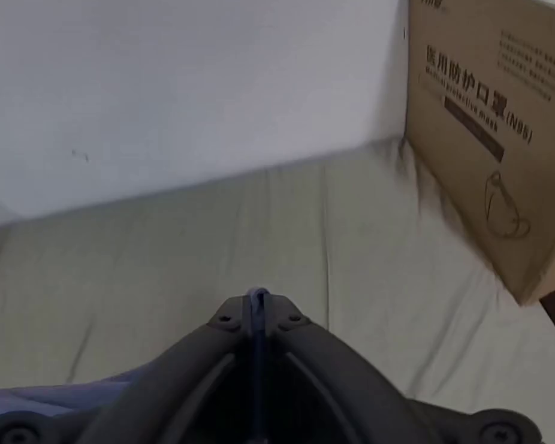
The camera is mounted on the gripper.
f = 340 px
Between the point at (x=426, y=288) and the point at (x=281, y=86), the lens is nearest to the point at (x=426, y=288).
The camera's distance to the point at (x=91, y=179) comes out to 88.3cm.
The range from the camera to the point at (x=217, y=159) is 90.8cm.
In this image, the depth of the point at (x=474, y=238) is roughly 68.2cm.
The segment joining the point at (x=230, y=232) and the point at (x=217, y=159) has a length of 23.3cm.
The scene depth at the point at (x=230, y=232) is 79.3cm.
